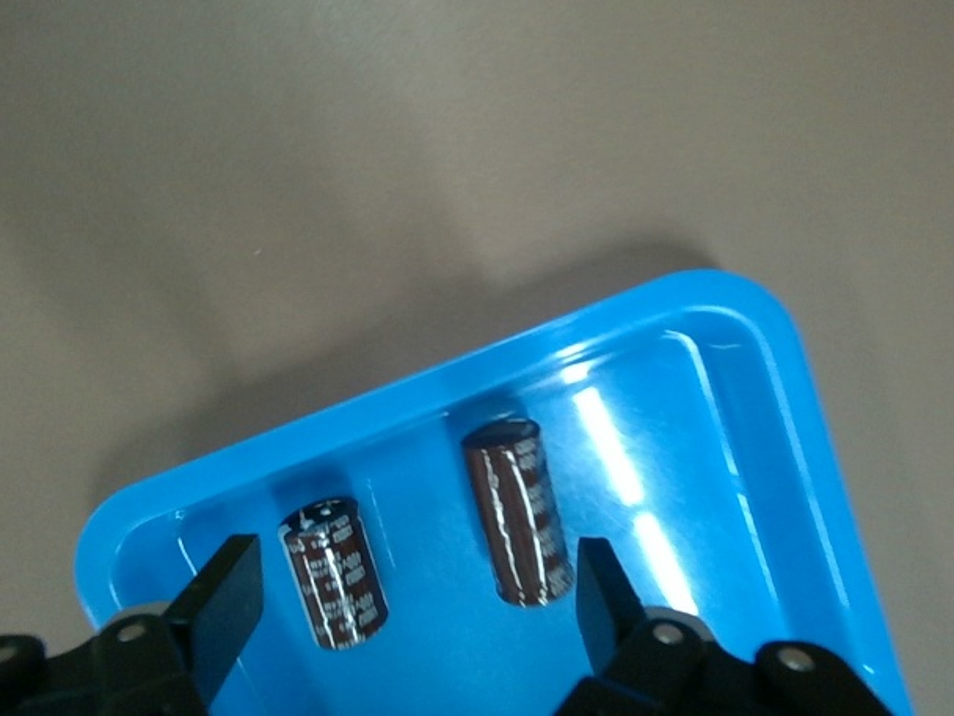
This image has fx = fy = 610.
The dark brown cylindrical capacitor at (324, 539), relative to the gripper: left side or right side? left
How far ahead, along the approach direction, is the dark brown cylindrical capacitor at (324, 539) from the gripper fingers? 1.7 in
